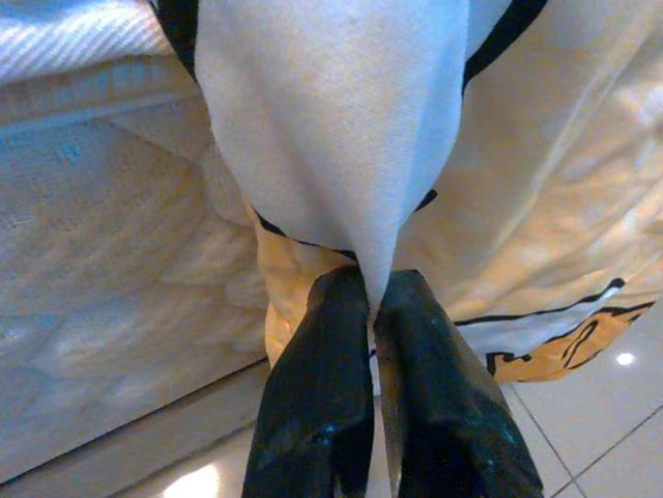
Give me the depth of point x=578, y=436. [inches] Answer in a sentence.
Point x=578, y=436 lies at roughly 24.4 in from the camera.
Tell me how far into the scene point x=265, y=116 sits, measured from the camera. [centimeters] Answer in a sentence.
From the viewpoint of this photo, point x=265, y=116 is 6.3 cm away.
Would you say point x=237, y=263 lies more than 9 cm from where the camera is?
yep
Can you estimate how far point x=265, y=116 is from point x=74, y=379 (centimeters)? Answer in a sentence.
Between point x=74, y=379 and point x=265, y=116, the distance is 14.5 cm.
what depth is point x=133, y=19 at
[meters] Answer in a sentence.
From the viewpoint of this photo, point x=133, y=19 is 0.062 m away.
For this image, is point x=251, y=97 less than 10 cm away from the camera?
yep
